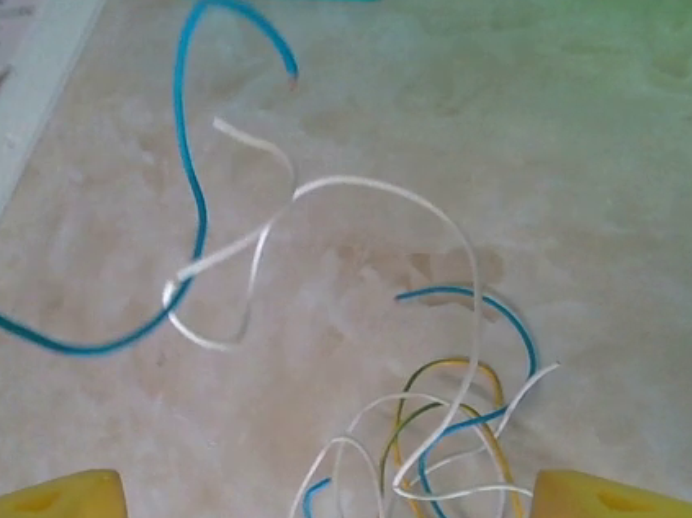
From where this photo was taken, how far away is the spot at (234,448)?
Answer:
10.8 inches
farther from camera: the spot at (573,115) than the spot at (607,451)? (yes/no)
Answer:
yes
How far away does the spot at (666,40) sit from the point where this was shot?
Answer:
9.4 inches
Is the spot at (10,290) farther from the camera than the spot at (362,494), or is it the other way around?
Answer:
the spot at (10,290)
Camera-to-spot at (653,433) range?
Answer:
7.7 inches
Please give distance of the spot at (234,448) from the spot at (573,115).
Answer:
7.6 inches
